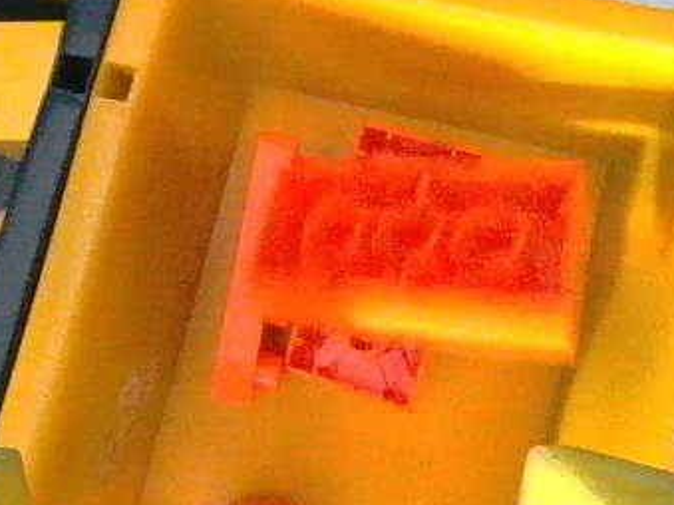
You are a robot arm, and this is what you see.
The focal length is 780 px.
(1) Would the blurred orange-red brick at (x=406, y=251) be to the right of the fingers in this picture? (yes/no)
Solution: Yes
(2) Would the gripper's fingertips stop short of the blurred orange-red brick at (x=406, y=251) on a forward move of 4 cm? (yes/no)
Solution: Yes
